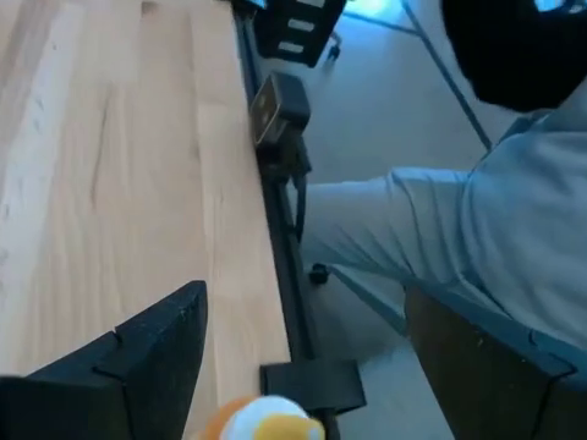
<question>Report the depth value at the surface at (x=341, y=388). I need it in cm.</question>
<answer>about 22.6 cm</answer>
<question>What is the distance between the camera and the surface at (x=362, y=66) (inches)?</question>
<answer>about 88.2 in</answer>
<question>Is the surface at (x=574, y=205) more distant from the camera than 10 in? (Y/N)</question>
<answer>Y</answer>
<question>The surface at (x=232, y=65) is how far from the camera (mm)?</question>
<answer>about 373 mm</answer>
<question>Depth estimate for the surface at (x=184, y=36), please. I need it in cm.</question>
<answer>about 37.1 cm</answer>
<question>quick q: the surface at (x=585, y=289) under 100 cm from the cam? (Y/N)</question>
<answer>Y</answer>
